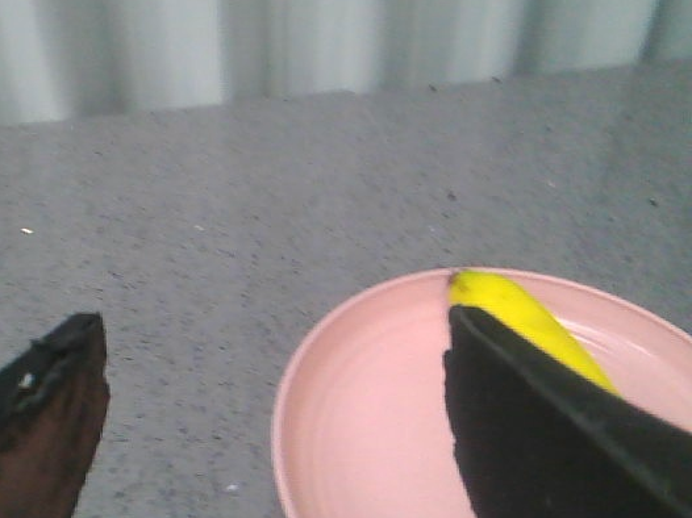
**Question:** How long is a straight line from the fingertips to the plate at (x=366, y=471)?
**Answer:** 186 millimeters

